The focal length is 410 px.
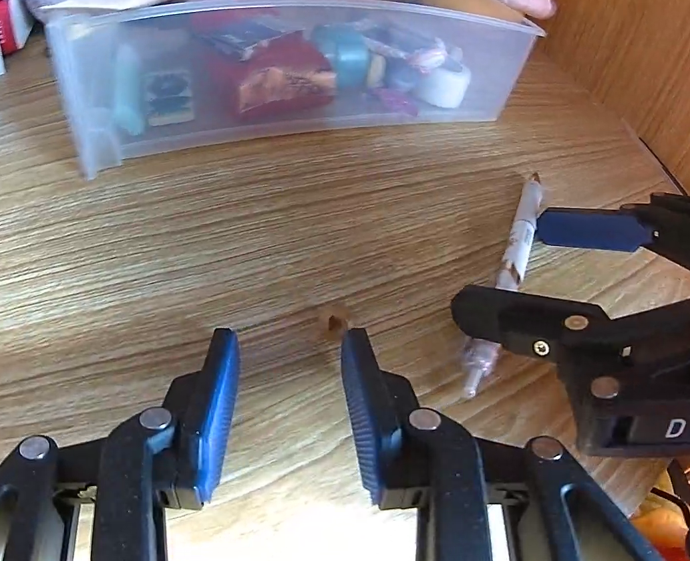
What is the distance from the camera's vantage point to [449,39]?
177 mm

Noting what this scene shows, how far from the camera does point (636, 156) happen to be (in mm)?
287

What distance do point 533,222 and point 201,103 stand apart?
163mm

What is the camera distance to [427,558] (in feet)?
0.169

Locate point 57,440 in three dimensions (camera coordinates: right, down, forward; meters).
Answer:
(-0.086, 0.053, 0.097)

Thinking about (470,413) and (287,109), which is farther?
(287,109)

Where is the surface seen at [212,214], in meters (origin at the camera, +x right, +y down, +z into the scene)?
(-0.054, -0.027, 0.160)

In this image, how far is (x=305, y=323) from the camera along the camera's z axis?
0.141 m

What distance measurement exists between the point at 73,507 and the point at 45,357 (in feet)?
0.235

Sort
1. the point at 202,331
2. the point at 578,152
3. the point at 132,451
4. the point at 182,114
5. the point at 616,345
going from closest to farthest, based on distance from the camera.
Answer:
1. the point at 132,451
2. the point at 616,345
3. the point at 202,331
4. the point at 182,114
5. the point at 578,152

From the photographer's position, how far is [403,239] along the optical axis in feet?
0.566

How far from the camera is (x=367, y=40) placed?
0.161 meters

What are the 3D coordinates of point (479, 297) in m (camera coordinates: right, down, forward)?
(0.045, 0.006, 0.132)

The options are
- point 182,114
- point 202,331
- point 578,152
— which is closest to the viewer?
point 202,331

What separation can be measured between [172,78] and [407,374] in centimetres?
14.4

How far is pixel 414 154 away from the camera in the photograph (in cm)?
21.0

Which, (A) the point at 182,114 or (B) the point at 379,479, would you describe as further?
(A) the point at 182,114

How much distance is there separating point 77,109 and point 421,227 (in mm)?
154

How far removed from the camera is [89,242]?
139 mm

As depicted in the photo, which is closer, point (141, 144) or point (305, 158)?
point (141, 144)

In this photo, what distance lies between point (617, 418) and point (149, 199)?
0.590 ft

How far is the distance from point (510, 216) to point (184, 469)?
0.607ft

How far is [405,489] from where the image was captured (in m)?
0.069
